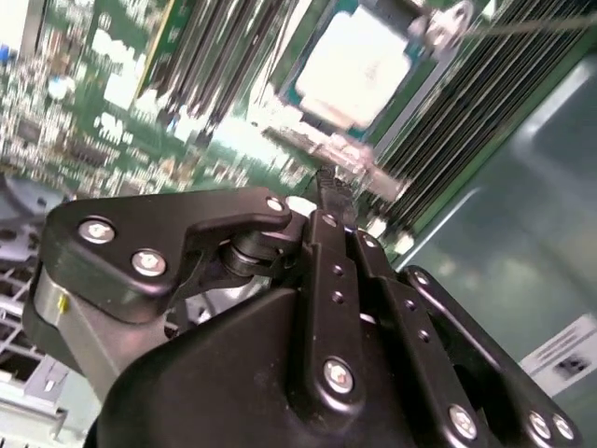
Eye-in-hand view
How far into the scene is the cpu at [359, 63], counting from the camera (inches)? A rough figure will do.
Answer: 7 inches
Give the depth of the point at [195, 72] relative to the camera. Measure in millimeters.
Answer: 177 millimeters
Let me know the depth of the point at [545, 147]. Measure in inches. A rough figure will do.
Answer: 7 inches
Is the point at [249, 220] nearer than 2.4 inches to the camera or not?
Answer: no
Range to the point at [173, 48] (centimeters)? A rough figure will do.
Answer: 16 centimeters
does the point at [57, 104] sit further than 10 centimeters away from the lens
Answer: yes
